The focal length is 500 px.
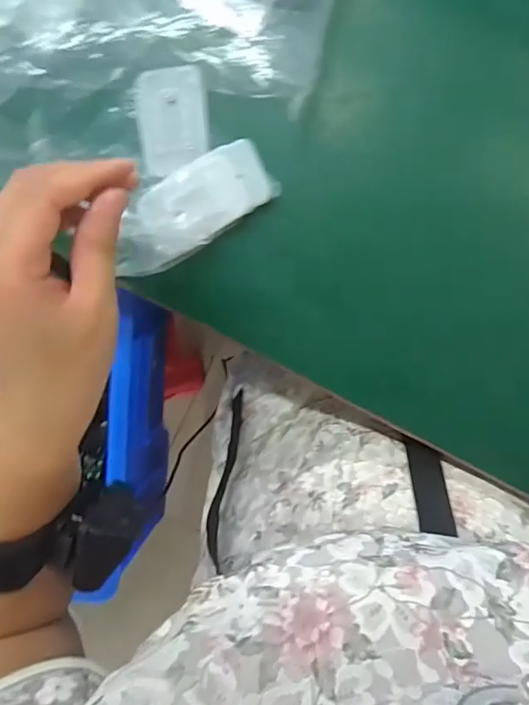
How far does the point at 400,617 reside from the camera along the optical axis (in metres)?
0.224

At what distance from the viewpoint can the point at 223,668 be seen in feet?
0.651

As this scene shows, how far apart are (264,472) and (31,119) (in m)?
0.311

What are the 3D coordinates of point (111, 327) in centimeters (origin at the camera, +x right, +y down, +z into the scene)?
(-7.0, -1.3, 24.3)

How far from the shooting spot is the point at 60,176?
212mm

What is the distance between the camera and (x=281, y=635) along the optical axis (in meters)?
0.210

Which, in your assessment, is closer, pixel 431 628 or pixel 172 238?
pixel 431 628

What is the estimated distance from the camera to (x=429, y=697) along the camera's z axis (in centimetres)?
19.8

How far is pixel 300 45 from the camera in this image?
28.7cm

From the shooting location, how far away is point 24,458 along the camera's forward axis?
0.819ft

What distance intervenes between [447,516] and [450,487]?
0.021 m

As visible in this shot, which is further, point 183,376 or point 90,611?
point 183,376

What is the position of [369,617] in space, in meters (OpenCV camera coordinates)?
(0.045, 0.109, 0.222)

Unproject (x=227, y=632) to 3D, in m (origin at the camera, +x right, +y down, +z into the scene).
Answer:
(-0.013, 0.107, 0.212)

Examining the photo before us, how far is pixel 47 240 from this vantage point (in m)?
0.215

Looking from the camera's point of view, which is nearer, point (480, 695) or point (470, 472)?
point (480, 695)

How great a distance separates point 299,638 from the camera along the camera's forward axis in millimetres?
210

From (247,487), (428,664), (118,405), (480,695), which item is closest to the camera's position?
(480,695)

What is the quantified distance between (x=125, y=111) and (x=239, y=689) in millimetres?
319

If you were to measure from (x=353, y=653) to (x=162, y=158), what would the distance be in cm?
29.3

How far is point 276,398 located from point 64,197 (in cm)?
30.0

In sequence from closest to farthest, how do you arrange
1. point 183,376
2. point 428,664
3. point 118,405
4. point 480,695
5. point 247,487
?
point 480,695
point 428,664
point 247,487
point 118,405
point 183,376

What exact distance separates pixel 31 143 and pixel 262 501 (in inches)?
11.87
